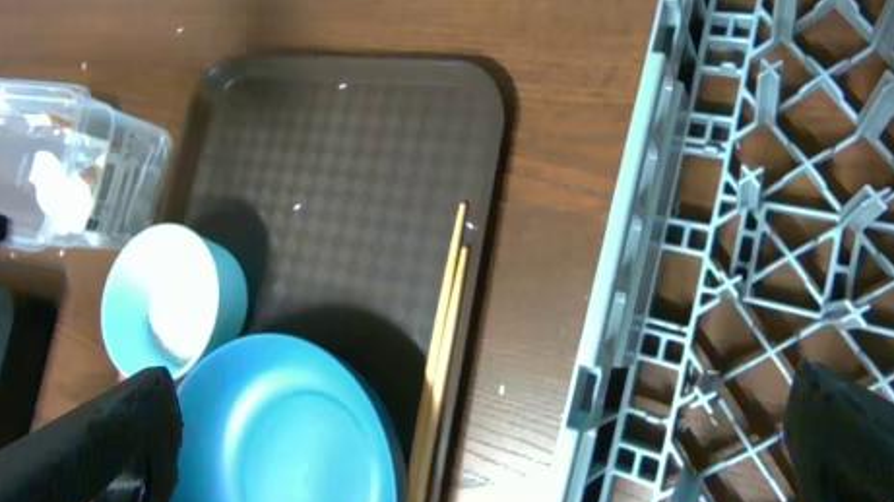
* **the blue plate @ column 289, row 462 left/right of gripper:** left
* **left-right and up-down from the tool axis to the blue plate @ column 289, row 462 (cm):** 14.5 left and 29.7 down
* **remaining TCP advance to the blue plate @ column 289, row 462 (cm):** 25.7
